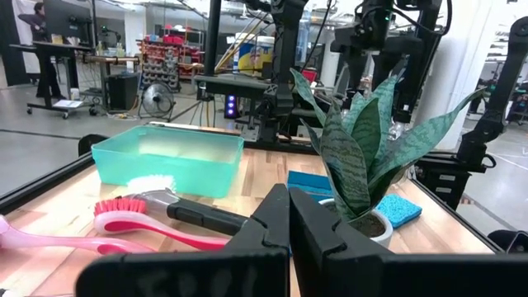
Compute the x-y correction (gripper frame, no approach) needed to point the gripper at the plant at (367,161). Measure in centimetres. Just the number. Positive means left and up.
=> -10.4, -5.9
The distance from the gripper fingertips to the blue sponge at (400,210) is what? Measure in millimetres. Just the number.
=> 450
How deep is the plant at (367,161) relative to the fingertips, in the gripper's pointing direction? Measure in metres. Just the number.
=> 0.184
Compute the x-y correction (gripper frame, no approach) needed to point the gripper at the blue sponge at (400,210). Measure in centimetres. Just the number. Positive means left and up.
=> -23.3, -21.2
